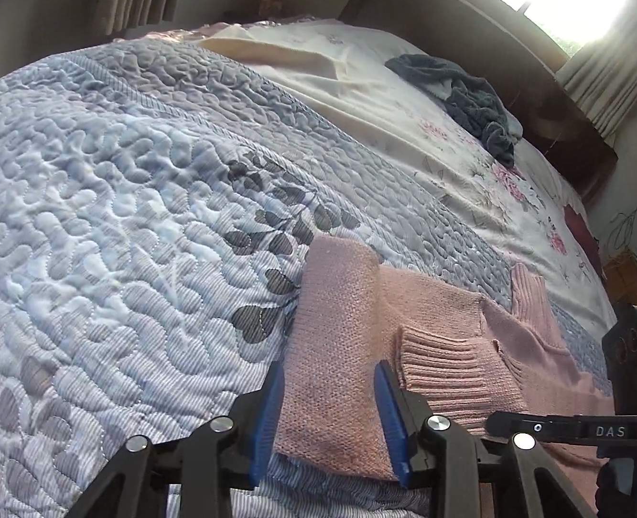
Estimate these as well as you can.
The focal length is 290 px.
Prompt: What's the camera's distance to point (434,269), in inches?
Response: Around 12.4 inches.

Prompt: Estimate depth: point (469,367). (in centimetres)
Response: Around 19.4 centimetres.

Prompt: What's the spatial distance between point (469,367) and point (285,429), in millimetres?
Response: Around 154 millimetres.

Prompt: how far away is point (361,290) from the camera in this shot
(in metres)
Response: Around 0.171 metres.

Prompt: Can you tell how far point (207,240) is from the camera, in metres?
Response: Around 0.189 metres.

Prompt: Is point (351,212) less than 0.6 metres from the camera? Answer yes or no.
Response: Yes.

